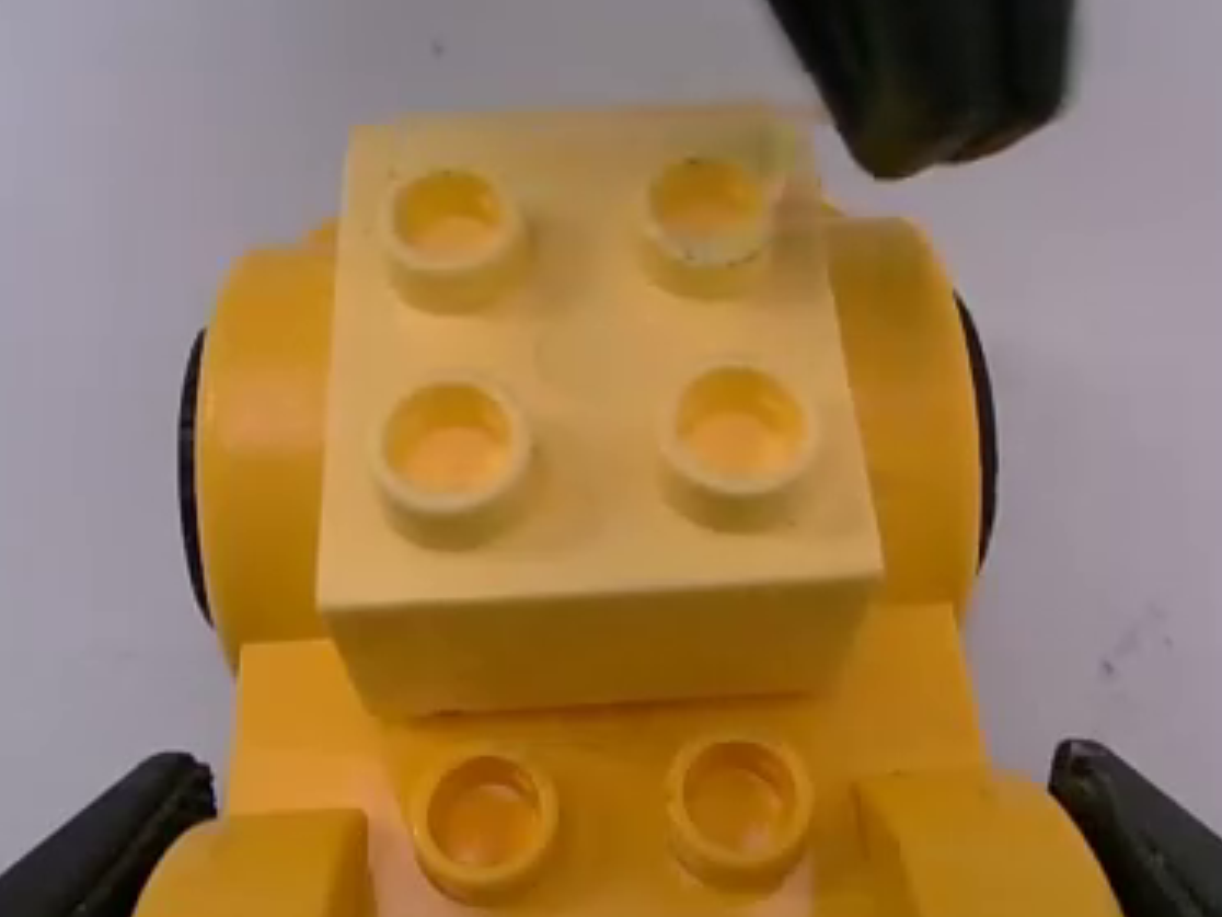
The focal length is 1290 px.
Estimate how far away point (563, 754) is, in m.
0.08
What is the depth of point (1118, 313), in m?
0.14
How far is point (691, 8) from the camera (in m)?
0.17
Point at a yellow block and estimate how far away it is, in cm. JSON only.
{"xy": [592, 481], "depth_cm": 7.5}
